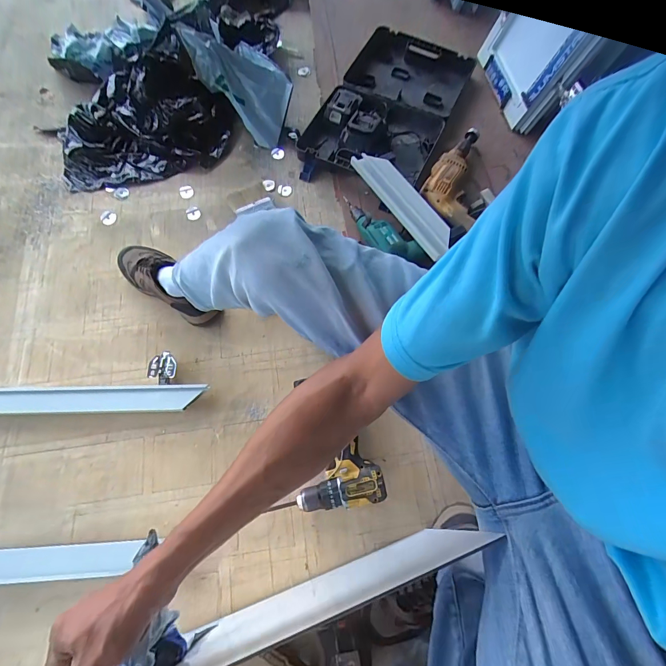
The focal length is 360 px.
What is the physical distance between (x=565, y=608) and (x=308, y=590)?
426mm

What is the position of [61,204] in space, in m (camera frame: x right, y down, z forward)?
(-0.660, -0.314, 0.871)

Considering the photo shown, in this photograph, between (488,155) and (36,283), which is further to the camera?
(488,155)

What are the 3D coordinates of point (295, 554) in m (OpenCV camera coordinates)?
(-0.066, 0.384, 0.620)

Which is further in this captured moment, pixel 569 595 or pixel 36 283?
pixel 36 283

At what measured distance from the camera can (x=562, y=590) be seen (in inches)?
11.74

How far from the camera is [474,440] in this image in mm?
360

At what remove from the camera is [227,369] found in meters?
0.737

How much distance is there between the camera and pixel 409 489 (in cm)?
65.9

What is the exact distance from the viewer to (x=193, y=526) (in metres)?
0.304

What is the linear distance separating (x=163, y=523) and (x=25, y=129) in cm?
103.8

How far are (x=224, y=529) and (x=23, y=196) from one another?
0.993 m

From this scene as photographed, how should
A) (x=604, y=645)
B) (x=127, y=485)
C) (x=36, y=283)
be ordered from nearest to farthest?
(x=604, y=645), (x=127, y=485), (x=36, y=283)

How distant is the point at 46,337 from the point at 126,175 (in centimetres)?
43.9

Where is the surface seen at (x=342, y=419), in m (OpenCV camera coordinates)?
(0.009, 0.079, 0.328)

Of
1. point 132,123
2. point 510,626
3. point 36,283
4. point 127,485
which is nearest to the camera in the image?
point 510,626

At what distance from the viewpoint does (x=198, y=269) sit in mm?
517

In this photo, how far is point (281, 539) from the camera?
62.8 cm

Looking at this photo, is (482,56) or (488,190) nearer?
(488,190)

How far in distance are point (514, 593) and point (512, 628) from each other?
26 mm

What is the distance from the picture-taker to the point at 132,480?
25.77 inches

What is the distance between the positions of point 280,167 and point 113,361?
0.617 m

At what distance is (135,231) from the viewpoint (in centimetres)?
84.7
